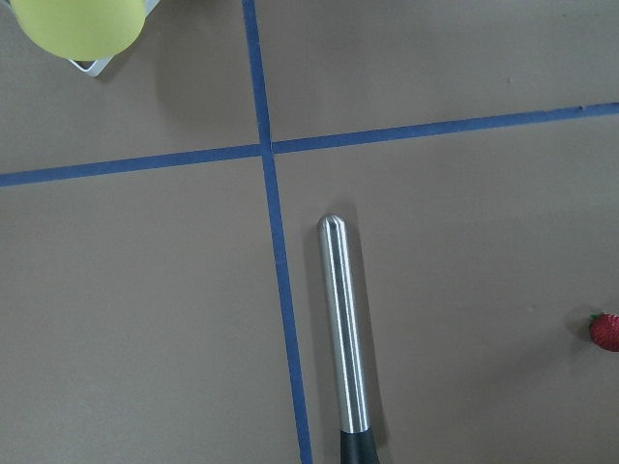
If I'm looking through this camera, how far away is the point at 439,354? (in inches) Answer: 14.9 in
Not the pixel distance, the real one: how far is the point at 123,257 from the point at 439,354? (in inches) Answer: 10.7 in
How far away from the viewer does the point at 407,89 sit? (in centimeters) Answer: 36.9 cm
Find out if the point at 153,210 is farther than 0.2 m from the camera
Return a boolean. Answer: True
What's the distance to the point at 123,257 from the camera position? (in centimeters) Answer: 36.2 cm
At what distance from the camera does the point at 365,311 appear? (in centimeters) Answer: 37.4 cm
